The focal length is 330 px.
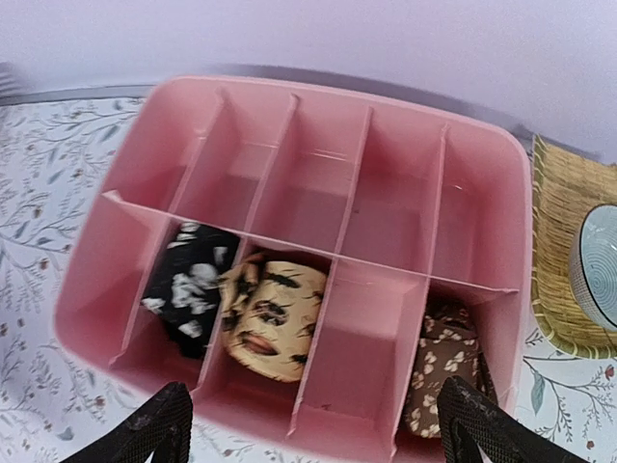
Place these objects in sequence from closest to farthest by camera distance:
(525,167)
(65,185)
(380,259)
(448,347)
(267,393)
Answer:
(448,347), (525,167), (267,393), (380,259), (65,185)

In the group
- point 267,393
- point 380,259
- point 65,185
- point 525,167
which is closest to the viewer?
point 525,167

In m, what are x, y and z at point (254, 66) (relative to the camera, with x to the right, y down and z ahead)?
(-0.058, -0.171, 0.313)

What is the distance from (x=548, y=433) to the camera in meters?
0.20

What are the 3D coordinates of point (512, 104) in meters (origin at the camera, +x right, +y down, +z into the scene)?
(0.205, -0.126, 0.274)

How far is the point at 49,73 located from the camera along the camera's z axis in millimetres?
354

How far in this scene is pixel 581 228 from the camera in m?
0.20

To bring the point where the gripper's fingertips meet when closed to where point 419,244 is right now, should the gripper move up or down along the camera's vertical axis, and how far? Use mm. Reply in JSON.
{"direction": "up", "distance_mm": 41}

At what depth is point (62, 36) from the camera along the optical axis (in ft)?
0.94

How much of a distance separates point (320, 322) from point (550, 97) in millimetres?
302

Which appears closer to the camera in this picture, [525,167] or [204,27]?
[525,167]

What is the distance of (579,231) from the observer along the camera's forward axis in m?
0.20

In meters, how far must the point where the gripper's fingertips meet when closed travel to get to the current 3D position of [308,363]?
0.09

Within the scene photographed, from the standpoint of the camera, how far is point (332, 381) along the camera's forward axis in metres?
0.23

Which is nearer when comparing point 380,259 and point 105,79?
point 380,259

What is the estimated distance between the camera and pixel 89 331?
19.5 centimetres

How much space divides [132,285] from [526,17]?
39.3cm

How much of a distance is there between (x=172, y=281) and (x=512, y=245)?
21.9 cm

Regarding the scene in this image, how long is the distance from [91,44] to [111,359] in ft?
1.20

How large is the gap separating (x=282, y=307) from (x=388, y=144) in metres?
0.15

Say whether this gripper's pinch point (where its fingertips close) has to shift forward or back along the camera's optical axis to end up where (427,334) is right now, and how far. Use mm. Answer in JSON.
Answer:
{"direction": "forward", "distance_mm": 80}

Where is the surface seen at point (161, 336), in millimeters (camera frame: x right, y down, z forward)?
(-112, 81, 223)

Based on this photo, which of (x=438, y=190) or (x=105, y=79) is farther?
(x=105, y=79)

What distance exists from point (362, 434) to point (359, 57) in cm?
31.1

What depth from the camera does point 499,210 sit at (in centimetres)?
21.8

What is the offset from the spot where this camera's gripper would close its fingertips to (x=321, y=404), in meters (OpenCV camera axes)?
(0.007, 0.080, 0.132)

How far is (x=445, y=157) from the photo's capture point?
0.804ft
